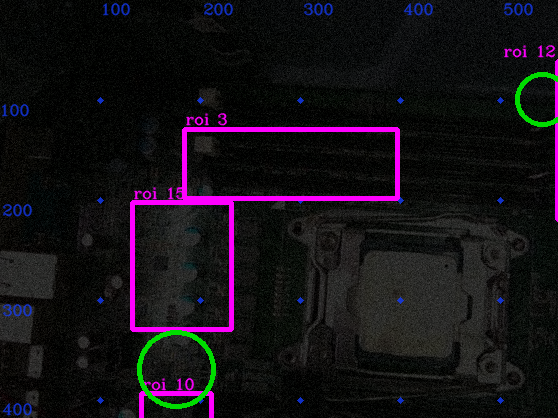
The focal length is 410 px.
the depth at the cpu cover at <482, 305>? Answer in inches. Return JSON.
{"estimate_in": 6.5}
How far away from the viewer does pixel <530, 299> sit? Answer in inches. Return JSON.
{"estimate_in": 6.8}
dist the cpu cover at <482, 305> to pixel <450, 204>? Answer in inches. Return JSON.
{"estimate_in": 1.7}
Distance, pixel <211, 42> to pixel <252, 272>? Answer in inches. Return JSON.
{"estimate_in": 3.6}
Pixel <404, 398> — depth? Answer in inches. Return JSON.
{"estimate_in": 6.6}
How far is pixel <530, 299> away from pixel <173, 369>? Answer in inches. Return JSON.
{"estimate_in": 6.1}
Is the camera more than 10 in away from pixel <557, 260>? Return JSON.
{"estimate": false}
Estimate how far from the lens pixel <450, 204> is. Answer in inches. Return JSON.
{"estimate_in": 7.0}
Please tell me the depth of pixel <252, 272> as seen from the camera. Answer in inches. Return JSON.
{"estimate_in": 6.6}
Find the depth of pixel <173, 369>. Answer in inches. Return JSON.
{"estimate_in": 6.7}
